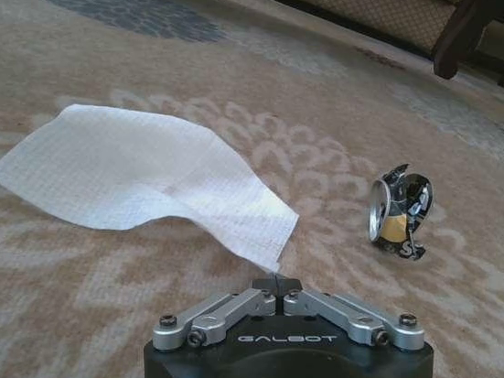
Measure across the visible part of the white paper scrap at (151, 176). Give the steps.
Physical size ≈ 19.2 cm
Edges: (16, 144), (294, 211)
Size in the image = √((294 - 16)² + (211 - 144)²) = 286 px
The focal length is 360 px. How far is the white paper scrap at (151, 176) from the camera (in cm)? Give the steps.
Depth = focal length · physical size / size in the image = 360 · 19.2 / 286 = 24.2 cm
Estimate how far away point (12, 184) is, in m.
0.203
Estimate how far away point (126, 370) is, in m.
0.156
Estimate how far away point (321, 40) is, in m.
1.119
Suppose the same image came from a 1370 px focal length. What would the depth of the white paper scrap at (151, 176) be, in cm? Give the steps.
Depth = focal length · physical size / size in the image = 1370 · 19.2 / 286 = 92.0 cm
